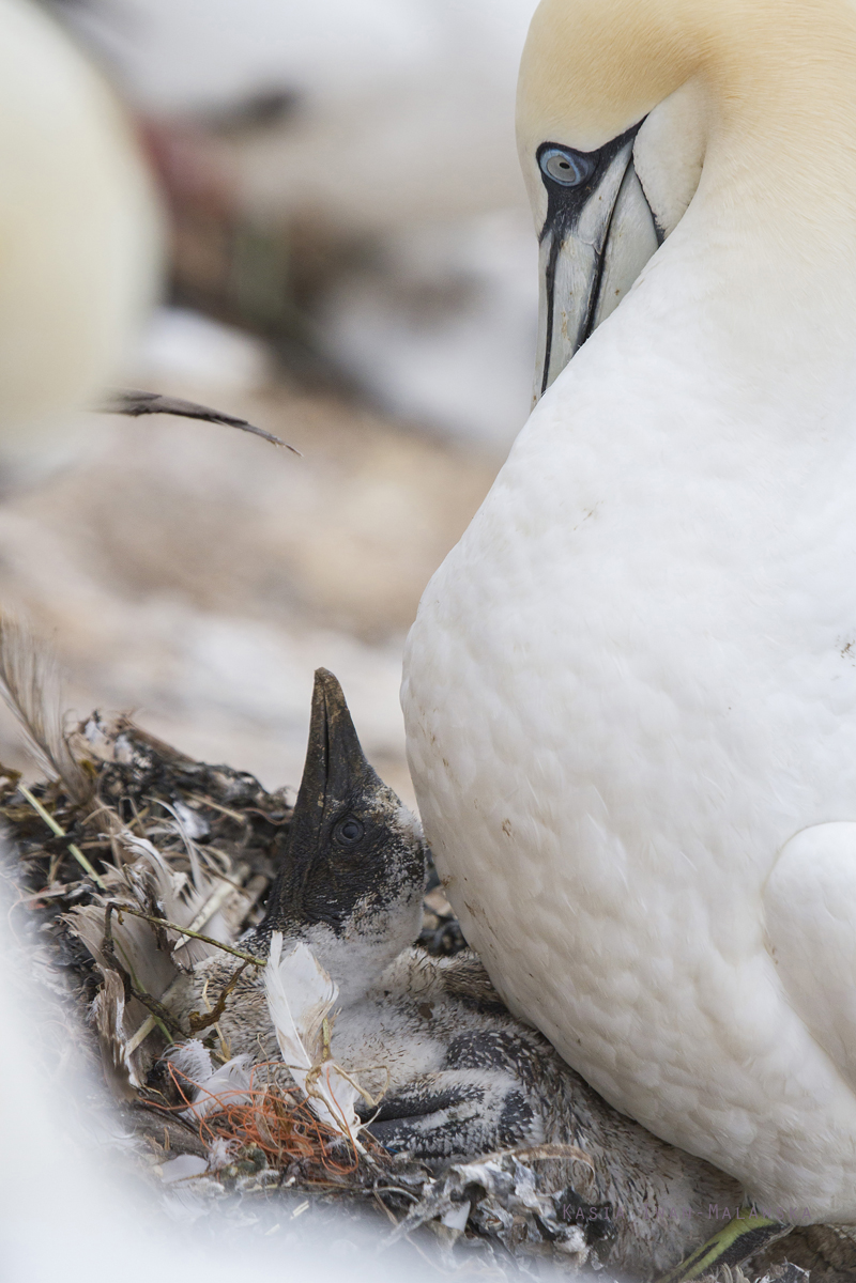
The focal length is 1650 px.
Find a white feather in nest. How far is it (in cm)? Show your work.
Pixel: (306, 1034)
Opposite edges: (277, 931), (360, 1147)
Span in the image = sqrt((360 - 277)^2 + (1147 - 931)^2) = 231 px
True span: about 7.9 cm
Distance = focal length * true span / span in the image = 1650 * 7.9 / 231 = 56.4 cm
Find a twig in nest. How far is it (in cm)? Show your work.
Pixel: (186, 931)
Opposite edges: (109, 903), (265, 963)
Span in the image = sqrt((265 - 109)^2 + (963 - 903)^2) = 167 px
True span: about 6.1 cm
Distance = focal length * true span / span in the image = 1650 * 6.1 / 167 = 60.3 cm
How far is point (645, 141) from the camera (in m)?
0.581
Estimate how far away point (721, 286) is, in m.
0.556
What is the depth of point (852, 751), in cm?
53.3
